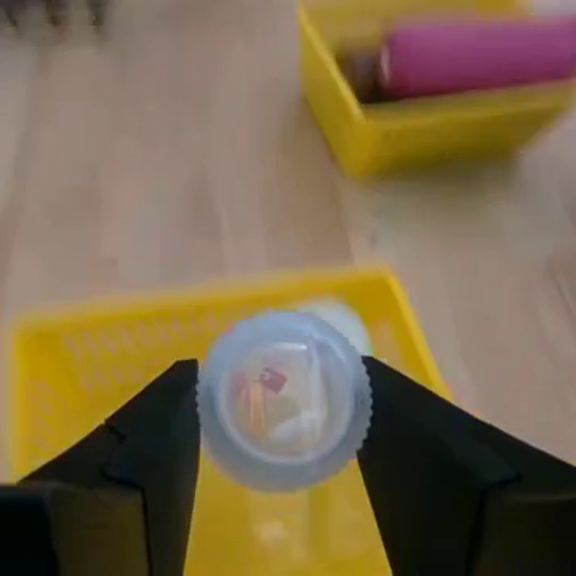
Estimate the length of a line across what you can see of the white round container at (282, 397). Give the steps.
Physical span ≈ 3.2 cm
Edges: (284, 311), (284, 490)
Span in pixels = 490 - 311 = 179 px
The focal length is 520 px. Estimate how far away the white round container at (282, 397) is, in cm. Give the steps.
Distance from the camera = focal length × physical span / span in pixels = 520 × 3.2 / 179 = 9.3 cm
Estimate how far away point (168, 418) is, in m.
0.076
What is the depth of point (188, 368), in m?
0.099
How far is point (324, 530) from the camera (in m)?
0.210
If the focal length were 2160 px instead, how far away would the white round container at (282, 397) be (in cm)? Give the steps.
Distance from the camera = focal length × physical span / span in pixels = 2160 × 3.2 / 179 = 38.6 cm
